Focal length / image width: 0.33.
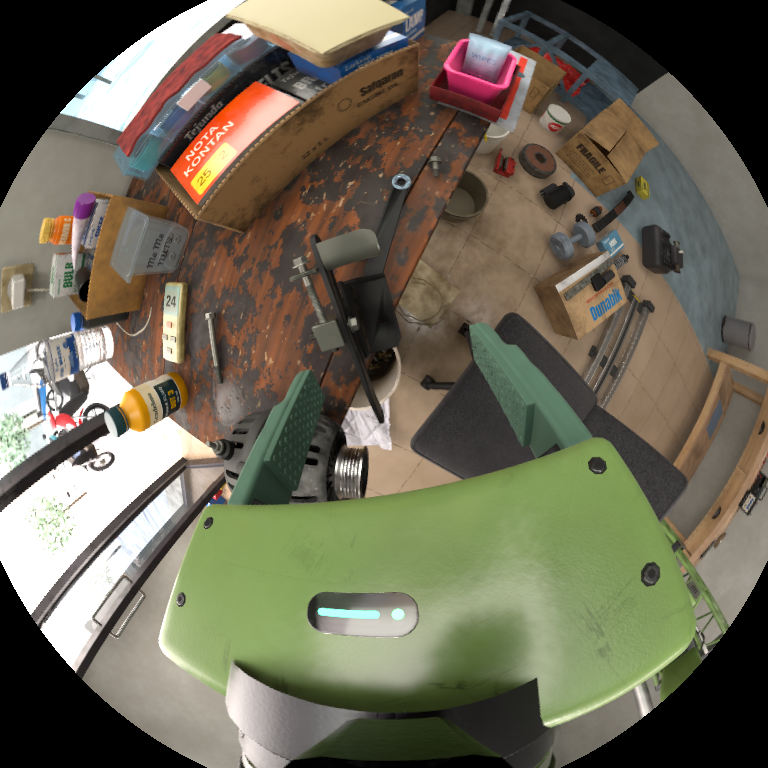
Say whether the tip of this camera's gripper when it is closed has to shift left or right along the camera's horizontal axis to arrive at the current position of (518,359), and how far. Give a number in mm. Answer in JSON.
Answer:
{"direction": "right", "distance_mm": 49}

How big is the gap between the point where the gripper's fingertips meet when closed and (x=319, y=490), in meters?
0.157

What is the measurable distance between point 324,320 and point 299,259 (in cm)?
6.3

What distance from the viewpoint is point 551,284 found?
77.9 centimetres

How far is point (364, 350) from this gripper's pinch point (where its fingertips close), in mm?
138

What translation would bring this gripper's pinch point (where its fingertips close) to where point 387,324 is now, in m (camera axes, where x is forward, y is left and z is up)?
(0.146, 0.001, 0.057)

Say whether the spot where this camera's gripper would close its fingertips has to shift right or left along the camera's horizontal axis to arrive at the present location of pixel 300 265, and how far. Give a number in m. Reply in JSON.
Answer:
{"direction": "left", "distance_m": 0.077}

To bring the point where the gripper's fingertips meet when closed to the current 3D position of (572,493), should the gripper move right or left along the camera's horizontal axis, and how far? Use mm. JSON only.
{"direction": "right", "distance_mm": 29}

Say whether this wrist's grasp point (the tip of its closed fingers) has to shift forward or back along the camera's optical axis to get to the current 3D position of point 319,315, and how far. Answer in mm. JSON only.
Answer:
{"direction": "forward", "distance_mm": 82}

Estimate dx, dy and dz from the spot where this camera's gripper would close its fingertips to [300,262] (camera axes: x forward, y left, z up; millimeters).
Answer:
(50, 77, 93)

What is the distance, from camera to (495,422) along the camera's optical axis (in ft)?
2.073

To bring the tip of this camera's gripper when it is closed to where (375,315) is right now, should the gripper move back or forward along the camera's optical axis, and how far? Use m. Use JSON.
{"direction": "forward", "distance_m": 0.144}

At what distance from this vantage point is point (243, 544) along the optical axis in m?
0.044

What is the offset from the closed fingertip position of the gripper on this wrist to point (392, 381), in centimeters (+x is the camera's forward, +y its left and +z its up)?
(68.5, -2.3, -0.5)

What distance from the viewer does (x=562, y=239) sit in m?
0.736

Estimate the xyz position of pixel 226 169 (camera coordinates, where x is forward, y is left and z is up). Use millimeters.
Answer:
(162, 165, 224)

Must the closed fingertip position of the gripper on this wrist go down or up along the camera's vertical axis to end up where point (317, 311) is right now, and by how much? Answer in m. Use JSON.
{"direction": "up", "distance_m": 0.055}

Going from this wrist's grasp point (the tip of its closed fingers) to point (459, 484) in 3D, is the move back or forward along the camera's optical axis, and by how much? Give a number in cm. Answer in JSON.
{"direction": "back", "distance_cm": 10.0}
